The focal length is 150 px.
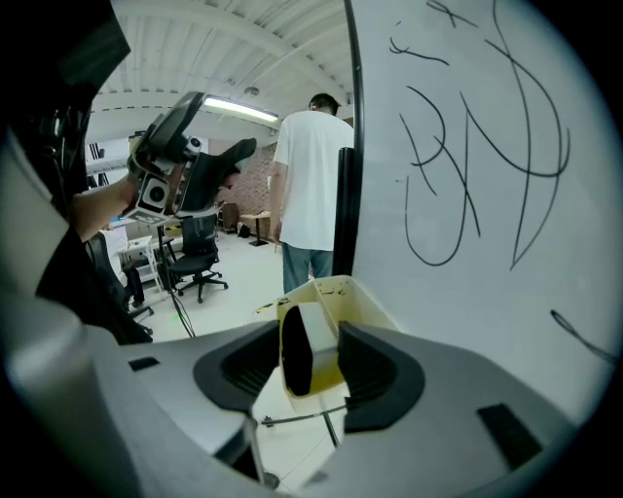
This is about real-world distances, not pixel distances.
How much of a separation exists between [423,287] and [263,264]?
266.6 cm

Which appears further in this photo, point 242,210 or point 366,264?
point 242,210

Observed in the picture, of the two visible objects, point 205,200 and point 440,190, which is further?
point 205,200

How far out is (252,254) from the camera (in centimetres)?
296.2

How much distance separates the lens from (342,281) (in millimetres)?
193

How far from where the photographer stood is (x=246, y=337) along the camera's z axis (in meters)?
0.077

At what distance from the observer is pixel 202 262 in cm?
155.6

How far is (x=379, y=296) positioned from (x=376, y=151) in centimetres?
14.9

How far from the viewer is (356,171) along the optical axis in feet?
0.527

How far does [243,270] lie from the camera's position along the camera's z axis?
7.496 feet

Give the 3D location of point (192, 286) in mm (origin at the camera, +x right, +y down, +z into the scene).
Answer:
(-1572, 530, 1638)

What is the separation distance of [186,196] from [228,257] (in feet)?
9.870

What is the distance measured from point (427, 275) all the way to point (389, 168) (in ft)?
0.309

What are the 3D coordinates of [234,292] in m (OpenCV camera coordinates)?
(-0.968, 0.583, 1.732)

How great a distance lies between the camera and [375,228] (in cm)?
14.3

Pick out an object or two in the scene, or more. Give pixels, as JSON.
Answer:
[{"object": "eraser", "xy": [298, 353]}, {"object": "box", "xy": [336, 293]}]

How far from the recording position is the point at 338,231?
198 millimetres

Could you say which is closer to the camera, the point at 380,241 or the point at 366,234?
the point at 380,241
